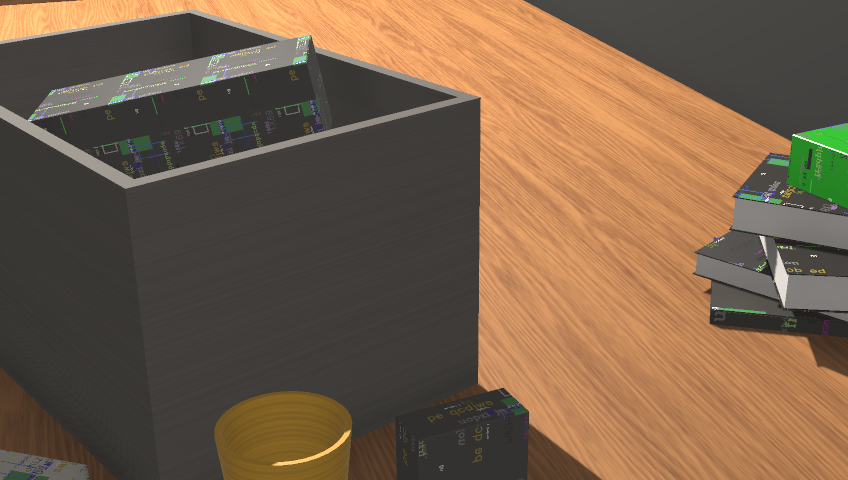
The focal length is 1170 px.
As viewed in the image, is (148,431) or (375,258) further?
(375,258)

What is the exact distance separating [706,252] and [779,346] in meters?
0.12

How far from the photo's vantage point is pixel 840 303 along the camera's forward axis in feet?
2.93

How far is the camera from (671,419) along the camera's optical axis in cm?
82.0

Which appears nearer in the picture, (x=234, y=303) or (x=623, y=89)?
(x=234, y=303)

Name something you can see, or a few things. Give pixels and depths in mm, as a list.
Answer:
- box (193, 108): 789 mm

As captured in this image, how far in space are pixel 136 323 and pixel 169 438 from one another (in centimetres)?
7.9

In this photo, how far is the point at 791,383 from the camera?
0.86m

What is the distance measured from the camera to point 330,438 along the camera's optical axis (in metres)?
0.65

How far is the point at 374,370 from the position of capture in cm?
79.3

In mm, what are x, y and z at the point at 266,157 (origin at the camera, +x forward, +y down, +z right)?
(683, -48, -92)

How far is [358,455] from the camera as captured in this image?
783 millimetres

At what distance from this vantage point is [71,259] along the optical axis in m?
0.72

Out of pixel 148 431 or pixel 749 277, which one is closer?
pixel 148 431

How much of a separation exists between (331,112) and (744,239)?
15.19 inches

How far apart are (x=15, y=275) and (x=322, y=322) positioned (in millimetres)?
229

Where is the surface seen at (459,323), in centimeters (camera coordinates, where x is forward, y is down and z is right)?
(83.5, 6.0, 2.5)

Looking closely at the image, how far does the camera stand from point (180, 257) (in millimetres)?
664
